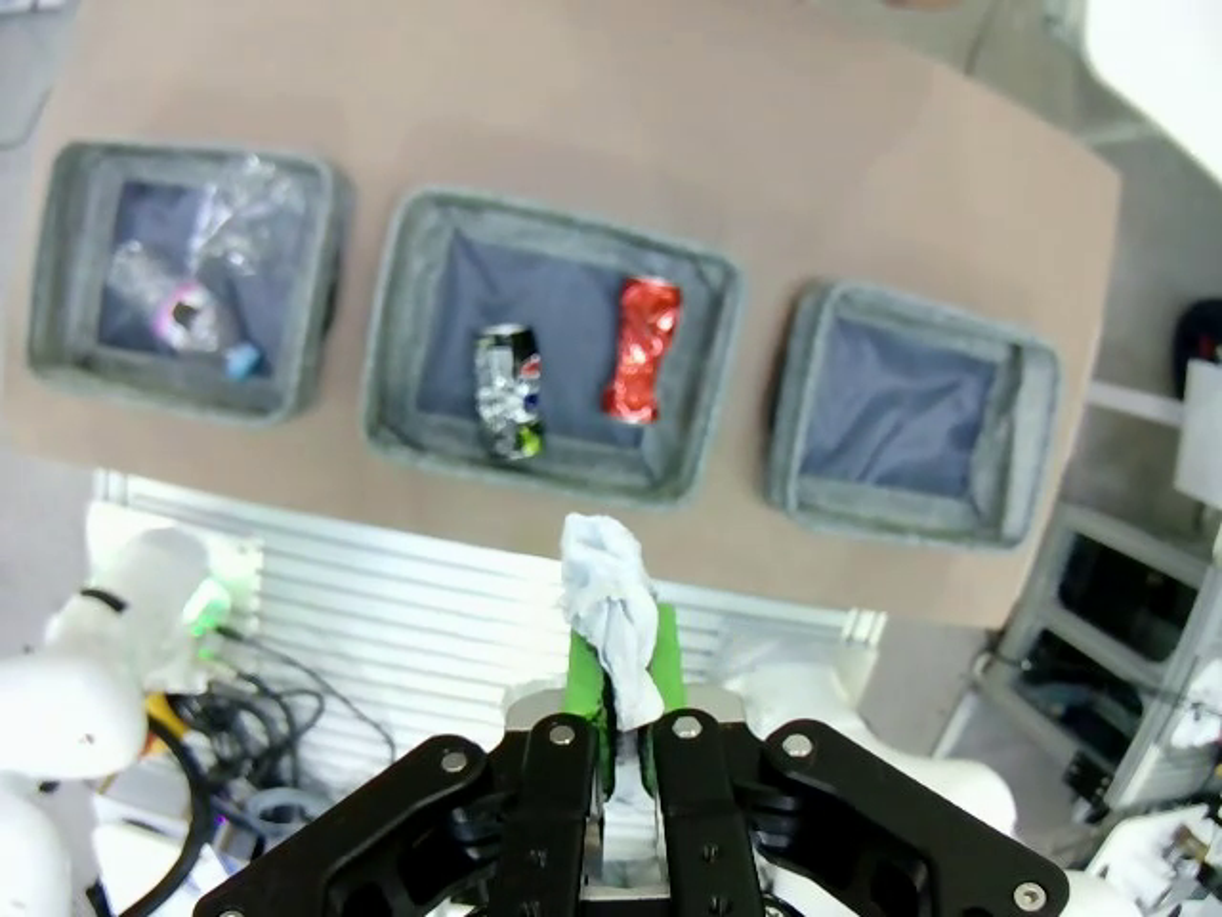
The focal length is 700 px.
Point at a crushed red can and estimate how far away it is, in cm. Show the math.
Pixel: (652, 300)
Edges: (630, 423), (655, 278)
Span in pixels = sqrt((655 - 630)^2 + (423 - 278)^2) = 147 px
True span: about 12.3 cm
Depth = focal length * true span / span in pixels = 700 * 12.3 / 147 = 58.6 cm
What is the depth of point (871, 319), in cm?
62.9
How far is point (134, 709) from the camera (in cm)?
46.4
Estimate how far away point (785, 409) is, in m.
0.612
